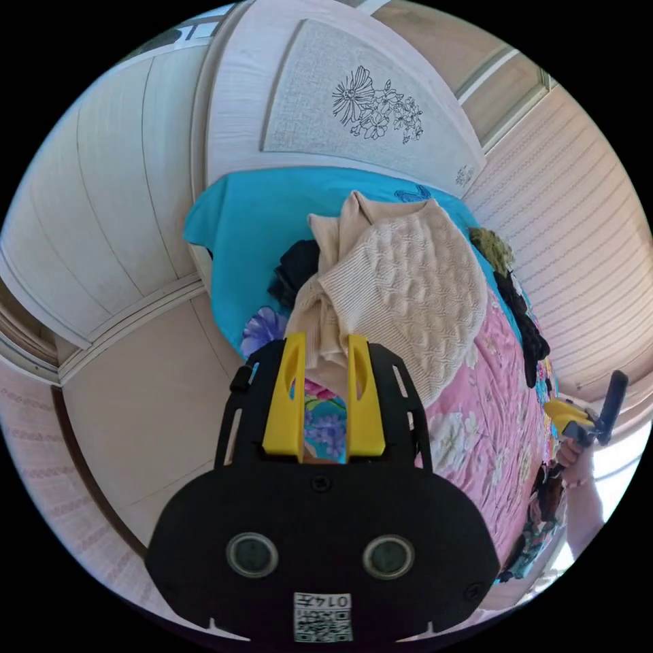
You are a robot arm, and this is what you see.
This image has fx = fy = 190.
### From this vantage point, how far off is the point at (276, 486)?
Approximately 1.7 inches.

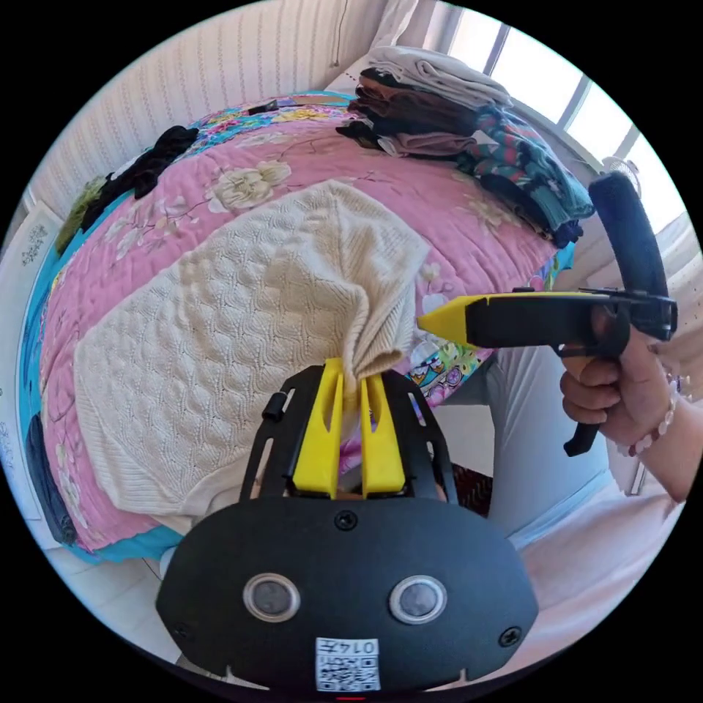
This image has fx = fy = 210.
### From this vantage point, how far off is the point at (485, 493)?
Approximately 9.7 inches.

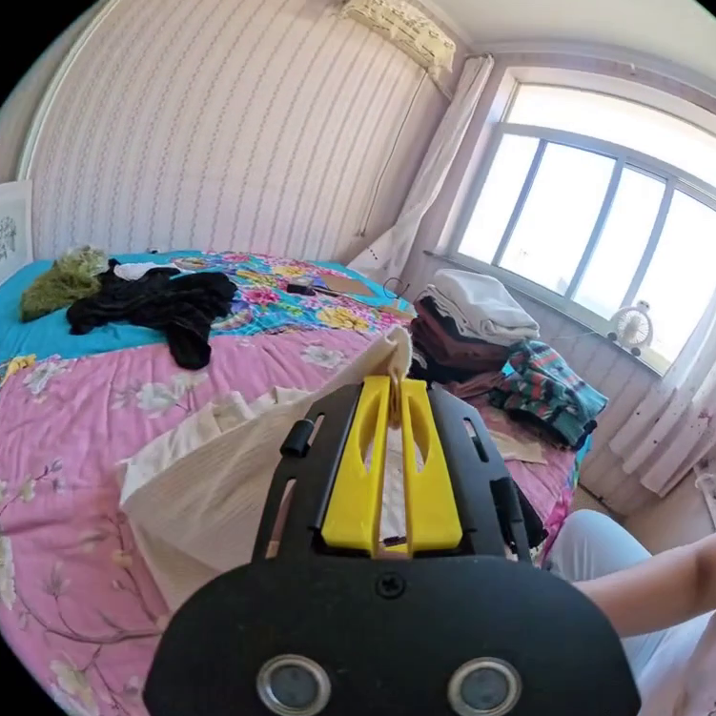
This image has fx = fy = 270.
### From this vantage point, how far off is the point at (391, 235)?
Approximately 76.3 inches.

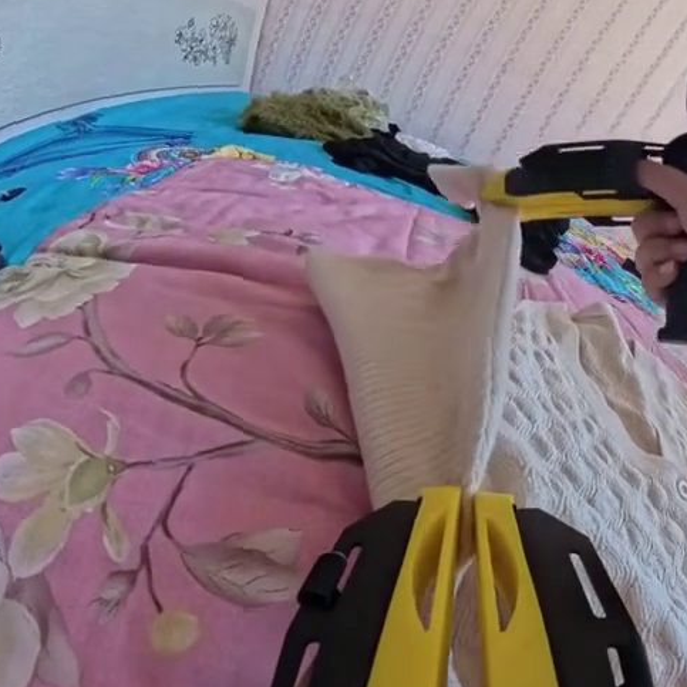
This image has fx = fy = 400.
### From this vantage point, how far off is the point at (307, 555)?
Approximately 5.8 inches.

